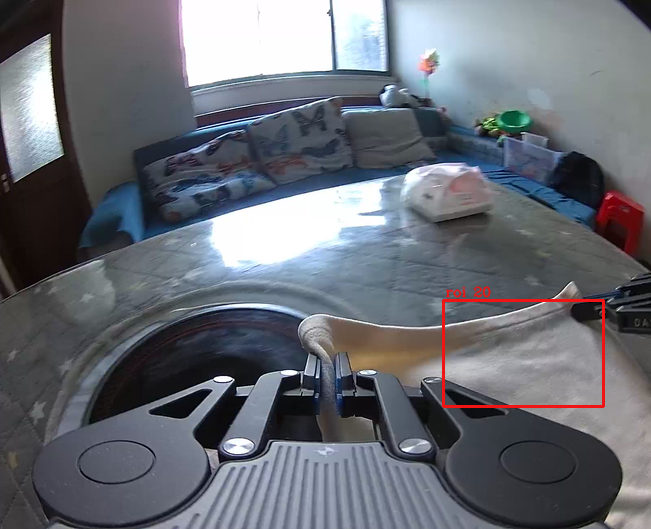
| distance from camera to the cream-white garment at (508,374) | 7.1 in. |
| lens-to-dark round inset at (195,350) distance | 9.0 in. |
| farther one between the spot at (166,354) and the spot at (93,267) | The spot at (93,267). |
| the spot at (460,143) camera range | 78.7 in. |
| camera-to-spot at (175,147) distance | 54.4 in. |
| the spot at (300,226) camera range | 15.4 in. |
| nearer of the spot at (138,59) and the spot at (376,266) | The spot at (376,266). |
